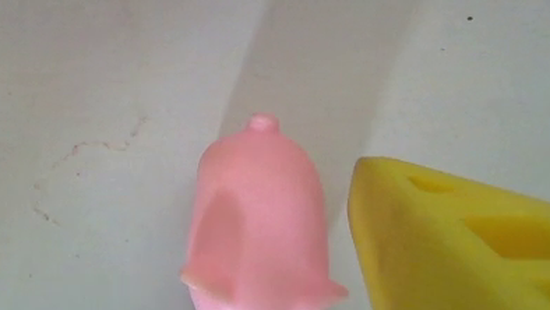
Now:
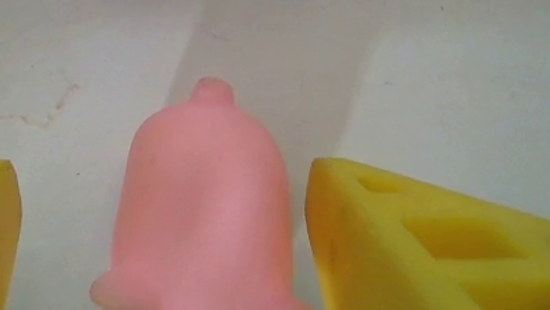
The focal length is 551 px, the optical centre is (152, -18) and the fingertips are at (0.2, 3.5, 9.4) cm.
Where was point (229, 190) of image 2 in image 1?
[280, 201]
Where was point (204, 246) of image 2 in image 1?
[263, 242]
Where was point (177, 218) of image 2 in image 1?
[241, 221]
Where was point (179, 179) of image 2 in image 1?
[241, 191]
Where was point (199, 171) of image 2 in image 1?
[256, 186]
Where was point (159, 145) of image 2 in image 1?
[222, 165]
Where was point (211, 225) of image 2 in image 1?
[267, 227]
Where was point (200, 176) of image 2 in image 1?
[257, 189]
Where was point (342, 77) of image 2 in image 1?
[365, 109]
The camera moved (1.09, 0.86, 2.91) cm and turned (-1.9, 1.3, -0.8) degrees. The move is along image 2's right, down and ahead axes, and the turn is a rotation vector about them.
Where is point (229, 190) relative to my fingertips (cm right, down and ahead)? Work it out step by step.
In image 1: (280, 201)
Lens distortion: small
Corrected for the turn = (280, 201) rotated by (1.9, -1.3, 0.8) degrees = (262, 181)
Parallax in x = 262 - 229 = 33 px
Pixels from centre = 262 - 152 = 110 px
Depth = (focal length * move right - pixels from centre * move ahead) / parallax = (551 * 1.09 - 110 * 2.91) / 33 = (600.59 - 320.1) / 33 = 280.49 / 33 = 8.5 cm
Right of the camera = (x - centre x) * depth / focal length = (229 - 152) * 8.5 / 551 = 1.2 cm
Down from the camera = (y - centre y) * depth / focal length = (190 - (-18)) * 8.5 / 551 = 3.2 cm
From the fingertips = (right, down, depth) - fingertips = (1.2, 3.2, 8.5) - (0.2, 3.5, 9.4) = (1.0, -0.3, -0.9) cm
Between the fingers? yes
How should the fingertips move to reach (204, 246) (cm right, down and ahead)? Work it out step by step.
In image 1: (263, 242)
Lens distortion: small
Corrected for the turn = (263, 242) rotated by (1.9, -1.3, 0.8) degrees = (245, 220)
Parallax in x = 245 - 204 = 41 px
Pixels from centre = 245 - 152 = 93 px
Depth = (focal length * move right - pixels from centre * move ahead) / parallax = (551 * 1.09 - 93 * 2.91) / 41 = (600.59 - 270.63) / 41 = 329.96 / 41 = 8.0 cm
Right of the camera = (x - centre x) * depth / focal length = (204 - 152) * 8.0 / 551 = 0.8 cm
Down from the camera = (y - centre y) * depth / focal length = (246 - (-18)) * 8.0 / 551 = 3.8 cm
From the fingertips = (right, down, depth) - fingertips = (0.8, 3.8, 8.0) - (0.2, 3.5, 9.4) = (0.6, 0.3, -1.4) cm
Between the fingers? yes
